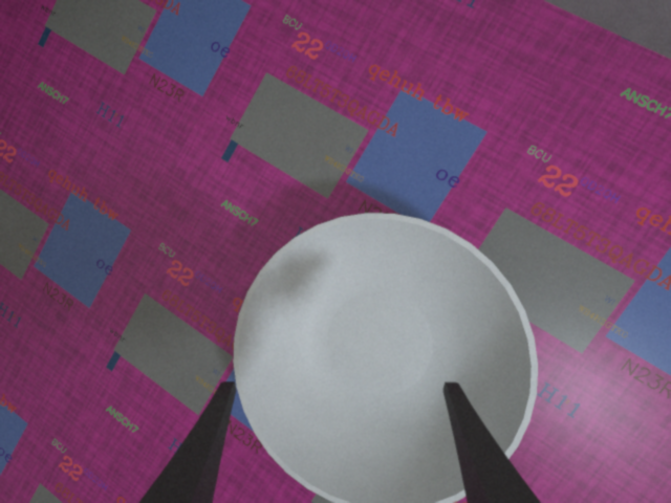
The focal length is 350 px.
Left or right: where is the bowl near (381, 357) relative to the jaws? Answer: Right
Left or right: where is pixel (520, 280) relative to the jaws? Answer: Right
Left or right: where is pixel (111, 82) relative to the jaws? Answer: Left
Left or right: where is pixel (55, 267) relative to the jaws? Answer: Left
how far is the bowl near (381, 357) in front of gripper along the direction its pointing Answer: Approximately 7.1 cm
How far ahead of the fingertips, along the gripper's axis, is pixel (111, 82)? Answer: Approximately 21.0 cm
